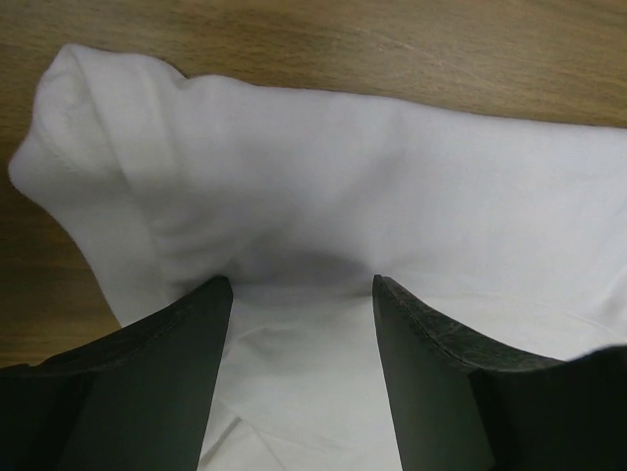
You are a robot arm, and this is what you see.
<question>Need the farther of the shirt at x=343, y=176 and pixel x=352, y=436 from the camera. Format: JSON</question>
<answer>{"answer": "pixel x=352, y=436"}</answer>
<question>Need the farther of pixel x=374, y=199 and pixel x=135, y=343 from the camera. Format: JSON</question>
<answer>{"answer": "pixel x=374, y=199"}</answer>
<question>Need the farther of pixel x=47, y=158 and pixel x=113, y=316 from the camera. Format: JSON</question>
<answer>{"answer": "pixel x=113, y=316"}</answer>
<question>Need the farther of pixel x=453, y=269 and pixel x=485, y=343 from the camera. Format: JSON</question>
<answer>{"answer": "pixel x=453, y=269"}</answer>
